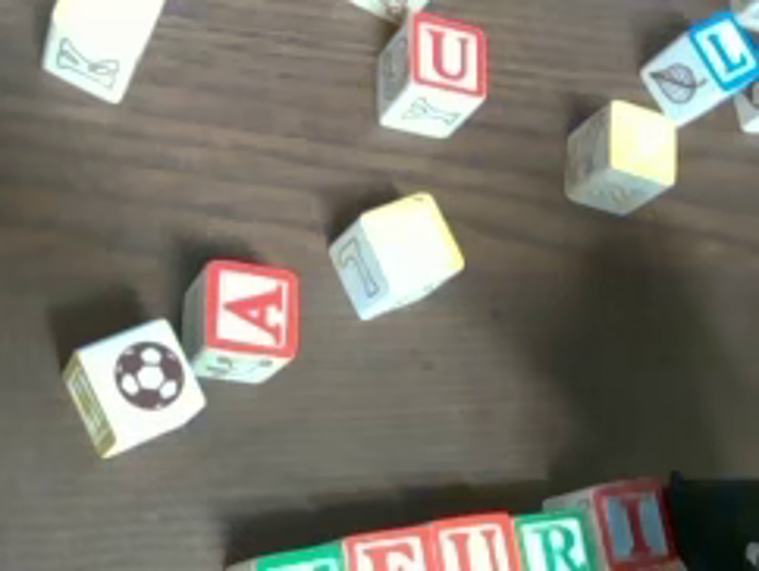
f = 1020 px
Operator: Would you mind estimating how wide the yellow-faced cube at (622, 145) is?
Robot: about 4.0 cm
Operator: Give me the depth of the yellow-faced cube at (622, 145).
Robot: about 38.5 cm
